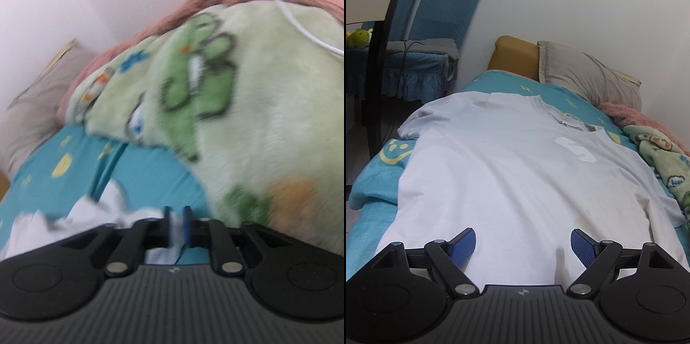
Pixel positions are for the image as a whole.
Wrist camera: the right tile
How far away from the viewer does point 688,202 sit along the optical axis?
433 millimetres

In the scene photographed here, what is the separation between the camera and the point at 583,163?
0.325 meters

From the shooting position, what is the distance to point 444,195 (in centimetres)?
18.1

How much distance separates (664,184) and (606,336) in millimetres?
695

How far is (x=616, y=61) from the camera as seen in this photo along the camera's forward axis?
38.74 inches

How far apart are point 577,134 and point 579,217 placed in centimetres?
25.4

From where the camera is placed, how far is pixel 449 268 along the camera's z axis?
0.070 metres

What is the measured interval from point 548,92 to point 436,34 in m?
0.773

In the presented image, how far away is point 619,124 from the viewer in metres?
0.847

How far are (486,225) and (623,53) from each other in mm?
1309

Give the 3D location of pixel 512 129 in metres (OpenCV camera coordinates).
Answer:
(-0.010, -0.077, 0.347)

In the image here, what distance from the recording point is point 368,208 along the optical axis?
6.92 inches

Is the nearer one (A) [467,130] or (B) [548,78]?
(A) [467,130]

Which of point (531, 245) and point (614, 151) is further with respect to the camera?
point (614, 151)

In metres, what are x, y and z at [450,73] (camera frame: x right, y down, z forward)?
(-0.321, -0.471, 0.814)

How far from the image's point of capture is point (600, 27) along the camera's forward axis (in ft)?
2.827

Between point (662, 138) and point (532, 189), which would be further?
point (662, 138)
